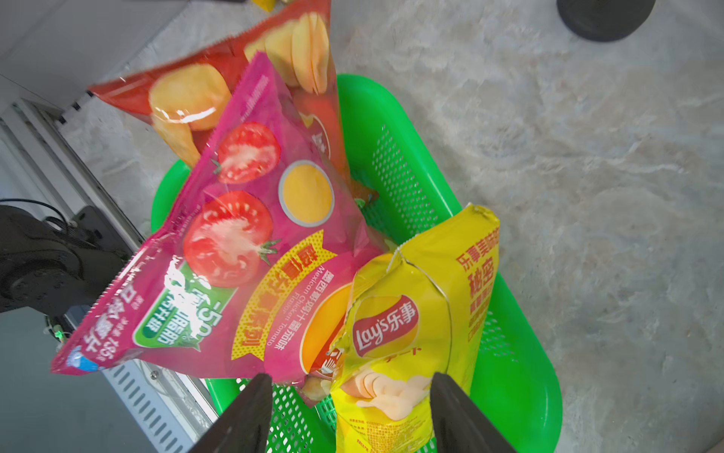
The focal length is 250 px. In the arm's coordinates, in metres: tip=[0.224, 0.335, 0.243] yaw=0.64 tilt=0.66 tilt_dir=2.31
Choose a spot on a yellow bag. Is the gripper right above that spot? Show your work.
Yellow bag: pixel (411, 334)
Spot straight below the gripper: (358, 355)
Gap right in the picture ~ 0.030 m
Gap up in the picture ~ 0.010 m
Picture right, in the arm's axes = (cos(yaw), sin(yaw)) = (cos(0.64), sin(0.64)) = (0.802, 0.597)
Picture up, in the arm's axes = (-sin(yaw), cos(yaw)) = (-0.597, 0.802)
Move = gap right * picture right + gap up * picture up = 0.030 * (0.802, 0.597) + 0.010 * (-0.597, 0.802) = (0.018, 0.026) m
Goal = tip + move = (0.224, 0.335) + (0.018, 0.026) = (0.242, 0.361) m
Distance to move = sqrt(0.018**2 + 0.026**2) = 0.032 m
Lined up (within 0.02 m)? 0.032 >= 0.02, so no
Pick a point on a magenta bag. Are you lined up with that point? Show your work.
Magenta bag: pixel (212, 305)
Spot straight below the gripper: (358, 355)
Gap right in the picture ~ -0.090 m
Gap up in the picture ~ 0.023 m
Picture right, in the arm's axes = (cos(yaw), sin(yaw)) = (cos(0.64), sin(0.64)) = (0.802, 0.597)
Picture up, in the arm's axes = (-sin(yaw), cos(yaw)) = (-0.597, 0.802)
Move = gap right * picture right + gap up * picture up = -0.090 * (0.802, 0.597) + 0.023 * (-0.597, 0.802) = (-0.086, -0.035) m
Goal = tip + move = (0.224, 0.335) + (-0.086, -0.035) = (0.138, 0.300) m
Distance to move = sqrt((-0.086)**2 + (-0.035)**2) = 0.093 m
Lined up (within 0.02 m)? 0.093 >= 0.02, so no
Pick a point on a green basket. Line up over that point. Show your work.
Green basket: pixel (516, 389)
Spot straight below the gripper: (358, 355)
Gap right in the picture ~ 0.138 m
Gap up in the picture ~ -0.047 m
Picture right, in the arm's axes = (cos(yaw), sin(yaw)) = (cos(0.64), sin(0.64)) = (0.802, 0.597)
Picture up, in the arm's axes = (-sin(yaw), cos(yaw)) = (-0.597, 0.802)
Move = gap right * picture right + gap up * picture up = 0.138 * (0.802, 0.597) + (-0.047) * (-0.597, 0.802) = (0.139, 0.045) m
Goal = tip + move = (0.224, 0.335) + (0.139, 0.045) = (0.363, 0.380) m
Distance to move = sqrt(0.139**2 + 0.045**2) = 0.146 m
Lined up before the move (within 0.02 m)? 0.146 >= 0.02, so no
